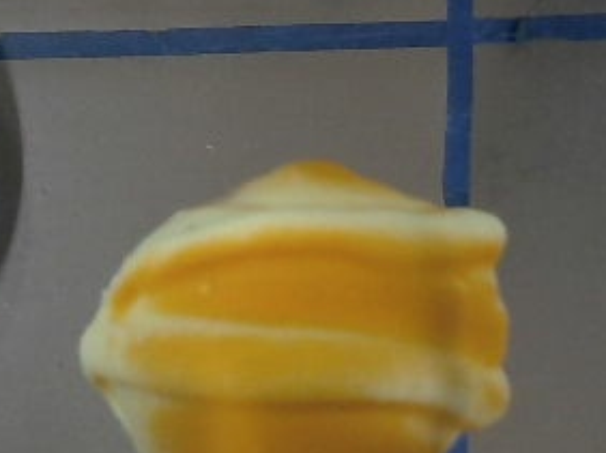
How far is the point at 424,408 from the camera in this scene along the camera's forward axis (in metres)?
0.128

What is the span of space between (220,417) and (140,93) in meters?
0.251

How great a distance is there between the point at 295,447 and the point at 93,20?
0.876 ft

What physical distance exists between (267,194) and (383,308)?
0.033m

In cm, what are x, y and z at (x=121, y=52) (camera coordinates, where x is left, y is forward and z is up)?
(6.9, 37.3, 6.6)

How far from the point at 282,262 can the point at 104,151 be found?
252 millimetres

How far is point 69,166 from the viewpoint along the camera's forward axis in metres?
0.380

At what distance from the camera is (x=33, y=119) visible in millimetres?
375

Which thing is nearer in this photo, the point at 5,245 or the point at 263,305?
the point at 263,305

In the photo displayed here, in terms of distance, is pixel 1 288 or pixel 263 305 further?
pixel 1 288

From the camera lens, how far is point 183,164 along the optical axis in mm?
385

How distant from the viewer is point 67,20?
36.8 cm

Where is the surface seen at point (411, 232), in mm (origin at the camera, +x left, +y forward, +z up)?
(-14, 132, -1)

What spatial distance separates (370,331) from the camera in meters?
0.128

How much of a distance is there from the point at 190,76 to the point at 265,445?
25.7 cm

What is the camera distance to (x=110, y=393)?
0.516 feet

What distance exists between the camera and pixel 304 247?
13.8cm

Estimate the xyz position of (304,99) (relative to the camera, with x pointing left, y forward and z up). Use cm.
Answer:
(0.0, 38.4, 4.9)

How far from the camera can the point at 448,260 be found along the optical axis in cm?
12.9

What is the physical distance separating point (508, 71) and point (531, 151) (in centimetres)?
3.3

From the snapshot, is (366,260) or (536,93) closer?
(366,260)
